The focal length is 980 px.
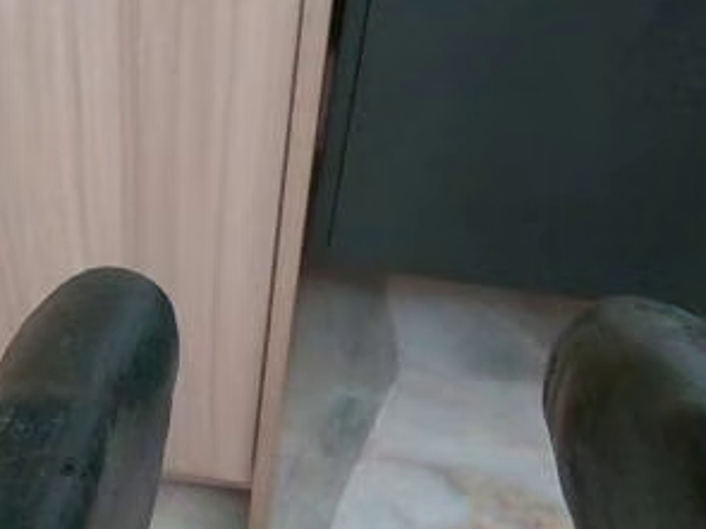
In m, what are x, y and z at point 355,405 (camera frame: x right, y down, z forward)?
(0.002, 0.155, 1.061)

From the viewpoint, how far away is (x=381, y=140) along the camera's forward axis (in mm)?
802

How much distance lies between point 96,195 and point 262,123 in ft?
0.424

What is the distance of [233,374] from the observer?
29.78 inches

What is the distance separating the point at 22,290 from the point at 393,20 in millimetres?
341

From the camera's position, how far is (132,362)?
87 millimetres

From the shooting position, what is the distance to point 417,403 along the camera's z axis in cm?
107.6

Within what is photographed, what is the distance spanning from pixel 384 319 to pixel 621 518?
3.565 ft

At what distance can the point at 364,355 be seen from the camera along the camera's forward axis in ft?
3.680

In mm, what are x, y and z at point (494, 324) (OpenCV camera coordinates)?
(172, 74, 1197)

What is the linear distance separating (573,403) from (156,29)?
0.510 m

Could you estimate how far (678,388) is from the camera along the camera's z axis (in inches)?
3.27

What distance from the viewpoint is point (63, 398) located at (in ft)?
0.241

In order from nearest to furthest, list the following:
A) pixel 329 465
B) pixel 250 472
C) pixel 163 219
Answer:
pixel 163 219, pixel 250 472, pixel 329 465

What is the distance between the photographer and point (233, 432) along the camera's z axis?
801mm

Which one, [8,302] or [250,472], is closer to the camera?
[8,302]

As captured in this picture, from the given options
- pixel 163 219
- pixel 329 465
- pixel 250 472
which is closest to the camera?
pixel 163 219

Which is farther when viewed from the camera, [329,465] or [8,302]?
[329,465]

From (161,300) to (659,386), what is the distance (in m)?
0.051

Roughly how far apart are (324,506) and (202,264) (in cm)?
36.6

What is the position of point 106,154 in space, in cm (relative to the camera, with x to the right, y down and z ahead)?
(-16.0, -7.1, 62.7)

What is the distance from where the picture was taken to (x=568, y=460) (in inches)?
4.07
